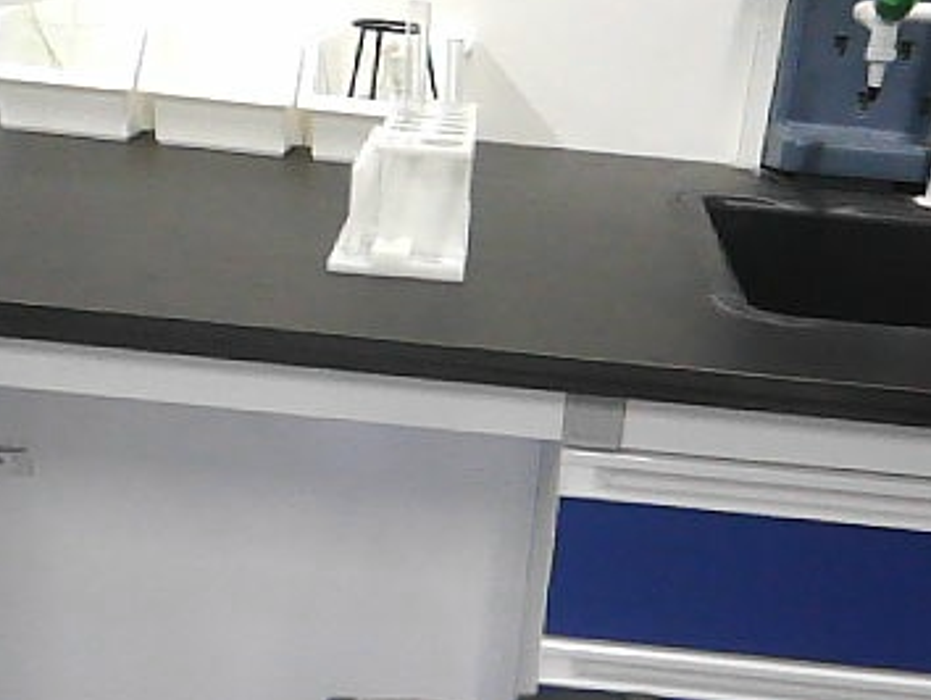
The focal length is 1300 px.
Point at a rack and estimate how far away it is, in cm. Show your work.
Position in the image: (408, 201)
Endpoints: (351, 184), (469, 193)
Apparent size = sqrt((469 - 351)**2 + (193 - 184)**2) = 118 px
True size ~ 8.7 cm
Distance = focal length * true size / apparent size = 1300 * 8.7 / 118 = 95.8 cm
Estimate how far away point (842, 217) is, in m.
1.303
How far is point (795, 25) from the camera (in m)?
1.418
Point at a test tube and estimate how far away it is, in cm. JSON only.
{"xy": [419, 53], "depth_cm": 136.8}
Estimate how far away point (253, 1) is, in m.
1.477
